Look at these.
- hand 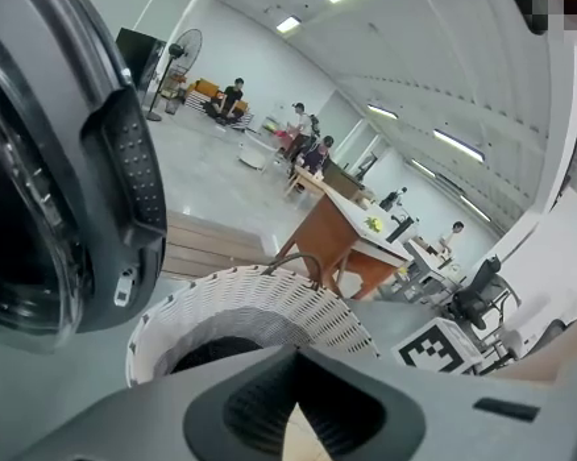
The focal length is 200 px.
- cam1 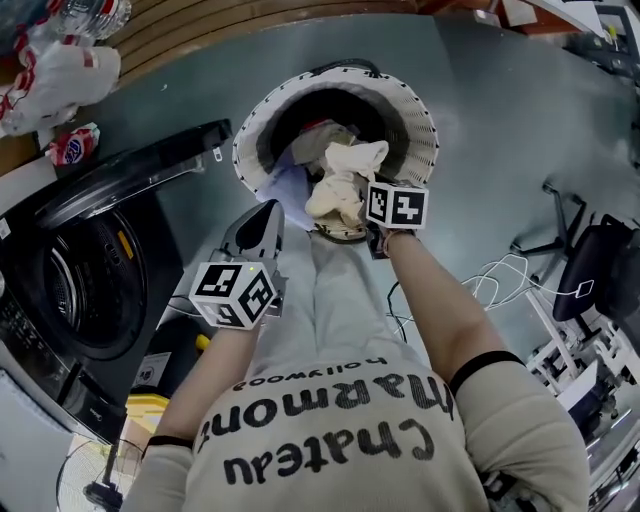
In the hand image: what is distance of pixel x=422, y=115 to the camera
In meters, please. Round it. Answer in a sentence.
It's roughly 3.6 metres from the lens.
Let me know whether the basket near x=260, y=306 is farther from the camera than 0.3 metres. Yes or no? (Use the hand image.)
yes
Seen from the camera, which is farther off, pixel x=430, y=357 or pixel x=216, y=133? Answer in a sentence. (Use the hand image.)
I think pixel x=216, y=133.
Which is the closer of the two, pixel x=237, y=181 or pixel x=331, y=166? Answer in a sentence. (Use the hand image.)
That's pixel x=237, y=181.
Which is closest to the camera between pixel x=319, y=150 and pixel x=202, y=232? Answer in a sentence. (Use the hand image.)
The closer one is pixel x=202, y=232.
